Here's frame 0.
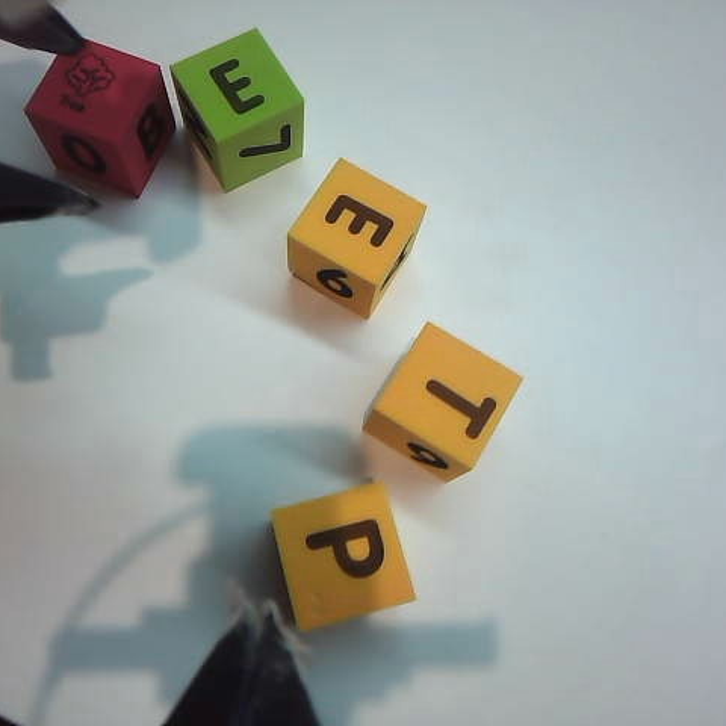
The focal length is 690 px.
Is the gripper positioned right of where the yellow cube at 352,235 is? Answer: no
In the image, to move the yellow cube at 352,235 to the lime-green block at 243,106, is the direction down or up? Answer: up
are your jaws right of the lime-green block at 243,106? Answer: yes
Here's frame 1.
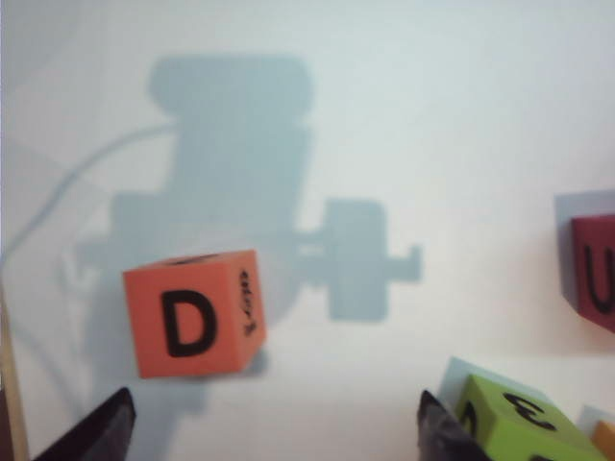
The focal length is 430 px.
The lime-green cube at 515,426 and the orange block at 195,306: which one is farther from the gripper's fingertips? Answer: lime-green cube
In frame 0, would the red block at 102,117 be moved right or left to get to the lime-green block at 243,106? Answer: right
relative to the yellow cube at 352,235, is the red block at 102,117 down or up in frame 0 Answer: up
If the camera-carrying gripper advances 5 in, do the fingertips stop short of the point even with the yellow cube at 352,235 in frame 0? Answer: yes
